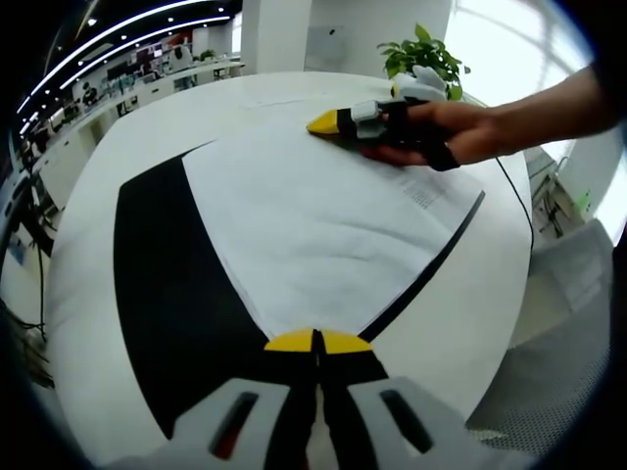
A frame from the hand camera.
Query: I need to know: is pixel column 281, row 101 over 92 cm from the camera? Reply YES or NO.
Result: NO.
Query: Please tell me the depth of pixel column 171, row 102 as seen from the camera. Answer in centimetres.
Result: Maybe 47.4 cm.
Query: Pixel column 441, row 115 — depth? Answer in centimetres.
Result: The depth is 15.9 cm.
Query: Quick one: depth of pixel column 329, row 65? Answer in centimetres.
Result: Estimated at 242.5 cm.
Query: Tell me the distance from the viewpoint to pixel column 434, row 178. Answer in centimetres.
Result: Estimated at 24.0 cm.
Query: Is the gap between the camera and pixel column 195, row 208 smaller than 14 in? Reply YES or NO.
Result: YES.
